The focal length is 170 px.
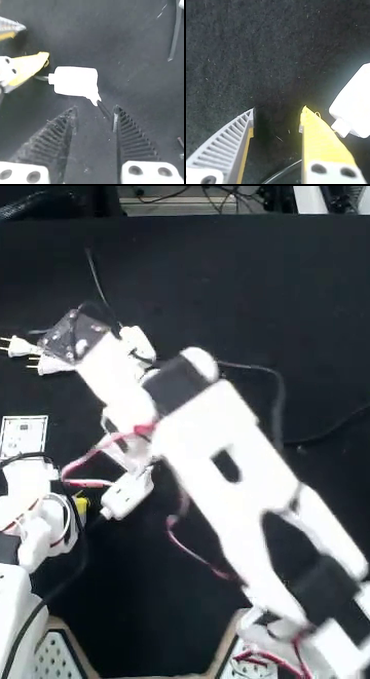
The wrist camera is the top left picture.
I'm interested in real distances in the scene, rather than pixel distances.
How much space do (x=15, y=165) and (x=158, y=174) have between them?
6.1cm

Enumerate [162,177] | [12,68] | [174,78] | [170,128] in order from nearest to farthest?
[162,177], [12,68], [174,78], [170,128]

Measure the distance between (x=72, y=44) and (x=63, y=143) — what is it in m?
0.140

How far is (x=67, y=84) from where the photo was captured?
200 mm

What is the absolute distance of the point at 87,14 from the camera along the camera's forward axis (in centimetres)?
19.6

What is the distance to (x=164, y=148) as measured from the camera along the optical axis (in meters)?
0.252

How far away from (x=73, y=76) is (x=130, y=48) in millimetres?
76

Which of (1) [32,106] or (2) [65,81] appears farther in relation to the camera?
(1) [32,106]

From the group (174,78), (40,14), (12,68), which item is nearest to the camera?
(12,68)

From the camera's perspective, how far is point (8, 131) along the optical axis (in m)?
0.240

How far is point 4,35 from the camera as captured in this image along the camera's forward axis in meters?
0.180

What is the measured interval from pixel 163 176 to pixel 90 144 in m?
0.184

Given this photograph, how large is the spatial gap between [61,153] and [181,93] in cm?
19.4

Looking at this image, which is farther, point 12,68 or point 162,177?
point 12,68

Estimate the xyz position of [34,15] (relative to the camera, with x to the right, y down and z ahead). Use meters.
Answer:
(-0.065, -0.086, 0.196)

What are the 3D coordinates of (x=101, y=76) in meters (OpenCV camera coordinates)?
(0.012, -0.020, 0.220)

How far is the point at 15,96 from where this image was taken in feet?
0.743

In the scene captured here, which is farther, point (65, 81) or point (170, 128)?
point (170, 128)

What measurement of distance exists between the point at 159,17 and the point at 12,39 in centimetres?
17.3

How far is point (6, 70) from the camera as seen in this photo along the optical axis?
0.156 meters

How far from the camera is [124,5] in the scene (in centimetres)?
19.5

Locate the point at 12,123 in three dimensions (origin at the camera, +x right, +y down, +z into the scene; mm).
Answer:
(-107, 42, 237)

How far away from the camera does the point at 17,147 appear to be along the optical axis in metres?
0.247
